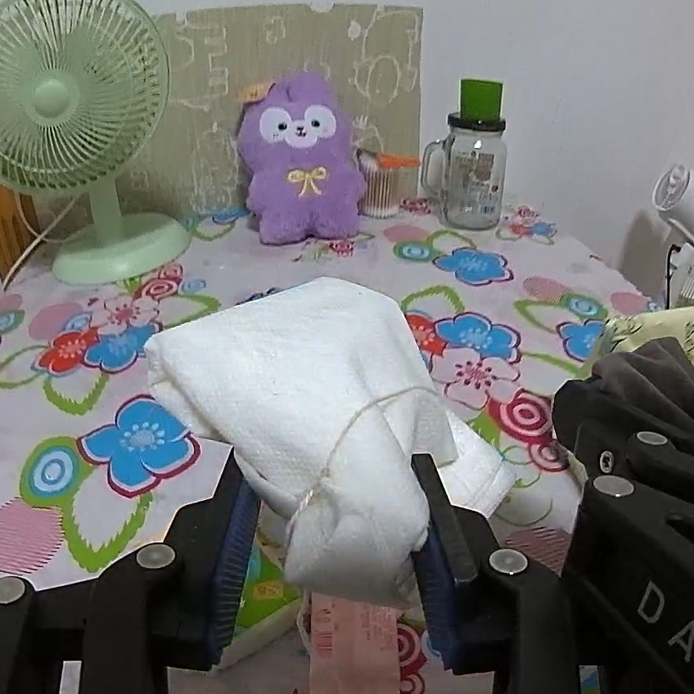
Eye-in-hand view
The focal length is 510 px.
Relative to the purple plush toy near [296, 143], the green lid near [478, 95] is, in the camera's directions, 0.213 m to the right, 0.062 m up and 0.023 m back.
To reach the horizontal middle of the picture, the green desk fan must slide right.
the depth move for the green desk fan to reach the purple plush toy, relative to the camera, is farther
